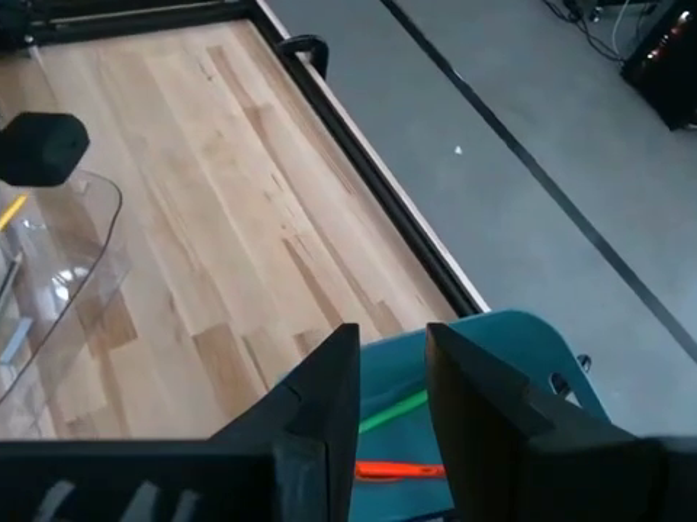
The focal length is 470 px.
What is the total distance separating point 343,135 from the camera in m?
0.654

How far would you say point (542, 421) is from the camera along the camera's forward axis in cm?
6.2

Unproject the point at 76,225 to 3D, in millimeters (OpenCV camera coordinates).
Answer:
(-293, -38, 507)

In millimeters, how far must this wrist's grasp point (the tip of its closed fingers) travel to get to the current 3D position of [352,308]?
423

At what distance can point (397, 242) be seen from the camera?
0.590m

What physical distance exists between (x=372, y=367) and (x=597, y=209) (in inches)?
79.90

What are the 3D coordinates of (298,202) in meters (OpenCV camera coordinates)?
(-0.062, -0.073, 0.590)

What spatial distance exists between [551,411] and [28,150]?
32.5cm

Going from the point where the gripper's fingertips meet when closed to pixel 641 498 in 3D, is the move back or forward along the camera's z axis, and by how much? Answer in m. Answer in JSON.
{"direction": "back", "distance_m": 0.070}

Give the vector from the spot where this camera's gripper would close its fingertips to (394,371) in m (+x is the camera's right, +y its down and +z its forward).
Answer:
(0.032, 0.086, 0.334)

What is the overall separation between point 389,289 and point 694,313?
6.325 ft

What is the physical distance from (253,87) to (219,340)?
38.4 cm

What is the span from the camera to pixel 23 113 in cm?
30.1

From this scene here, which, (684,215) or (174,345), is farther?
(684,215)

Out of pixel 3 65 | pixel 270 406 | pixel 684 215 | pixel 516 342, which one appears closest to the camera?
pixel 270 406

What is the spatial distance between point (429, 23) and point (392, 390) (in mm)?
2556

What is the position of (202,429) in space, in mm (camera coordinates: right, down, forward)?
(-134, 155, 431)

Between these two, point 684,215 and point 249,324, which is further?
point 684,215

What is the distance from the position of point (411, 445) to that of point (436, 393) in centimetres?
40.4

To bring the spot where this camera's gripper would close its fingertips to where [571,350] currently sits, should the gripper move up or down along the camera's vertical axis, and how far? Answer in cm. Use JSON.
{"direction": "down", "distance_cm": 6.1}

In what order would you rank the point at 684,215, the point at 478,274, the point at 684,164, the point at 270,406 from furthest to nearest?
the point at 684,164 > the point at 684,215 > the point at 478,274 > the point at 270,406

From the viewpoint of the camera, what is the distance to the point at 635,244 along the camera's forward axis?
2.028m

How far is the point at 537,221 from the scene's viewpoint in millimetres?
1963

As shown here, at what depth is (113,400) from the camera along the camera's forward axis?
0.427 meters

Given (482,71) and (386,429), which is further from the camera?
(482,71)

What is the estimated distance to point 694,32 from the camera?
2.325m

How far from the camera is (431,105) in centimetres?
220.9
